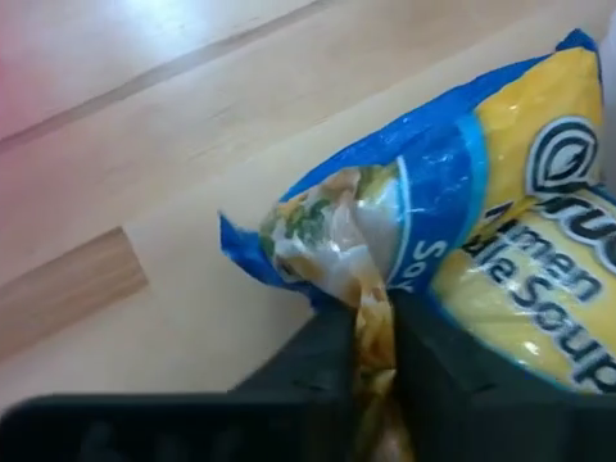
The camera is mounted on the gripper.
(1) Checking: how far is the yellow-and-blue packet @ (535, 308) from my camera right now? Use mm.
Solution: 94 mm
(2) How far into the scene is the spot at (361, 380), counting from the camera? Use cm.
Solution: 8.8 cm
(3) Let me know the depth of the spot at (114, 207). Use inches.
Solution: 5.5 in
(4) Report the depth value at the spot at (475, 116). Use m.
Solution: 0.101 m
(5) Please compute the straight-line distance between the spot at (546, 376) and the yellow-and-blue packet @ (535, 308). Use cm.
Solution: 1.5 cm
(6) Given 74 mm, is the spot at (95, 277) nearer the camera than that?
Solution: No
